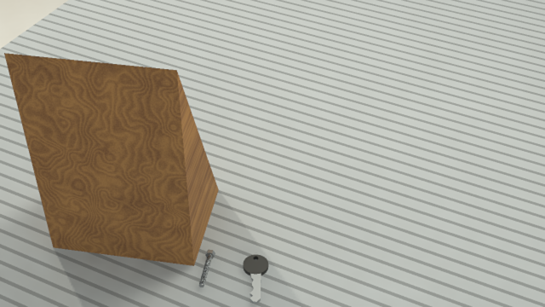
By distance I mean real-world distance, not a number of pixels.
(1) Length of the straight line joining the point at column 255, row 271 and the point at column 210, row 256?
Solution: approximately 3.7 centimetres
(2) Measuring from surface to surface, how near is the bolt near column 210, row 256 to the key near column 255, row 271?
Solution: approximately 2.3 centimetres
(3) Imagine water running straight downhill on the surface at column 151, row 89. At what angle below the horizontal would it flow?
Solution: approximately 90 deg
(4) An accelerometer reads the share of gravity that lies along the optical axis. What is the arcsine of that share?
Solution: approximately 40 deg
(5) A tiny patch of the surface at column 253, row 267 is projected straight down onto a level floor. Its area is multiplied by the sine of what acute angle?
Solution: approximately 90 deg
